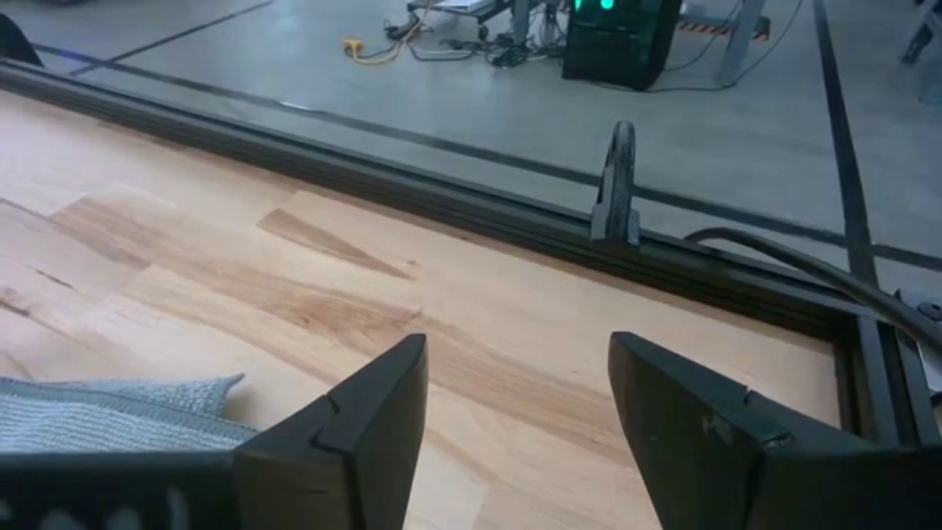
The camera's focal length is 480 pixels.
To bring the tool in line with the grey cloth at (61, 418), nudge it left.
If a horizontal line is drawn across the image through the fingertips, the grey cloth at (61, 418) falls below it.
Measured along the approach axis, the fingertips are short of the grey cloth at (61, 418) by 44 millimeters.
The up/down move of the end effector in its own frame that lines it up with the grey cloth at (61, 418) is 55 millimeters down.
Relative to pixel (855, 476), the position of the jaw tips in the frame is higher.
